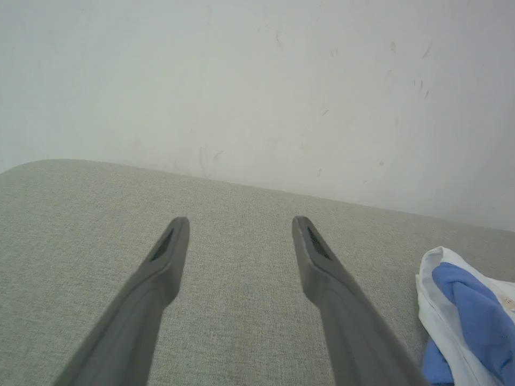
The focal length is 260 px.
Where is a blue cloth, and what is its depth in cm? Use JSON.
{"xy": [513, 362], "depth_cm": 15.6}
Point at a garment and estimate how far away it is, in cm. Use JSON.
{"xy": [513, 338], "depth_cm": 16.1}
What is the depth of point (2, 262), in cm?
24.4
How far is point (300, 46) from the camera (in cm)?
46.6
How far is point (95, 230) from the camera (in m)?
0.30
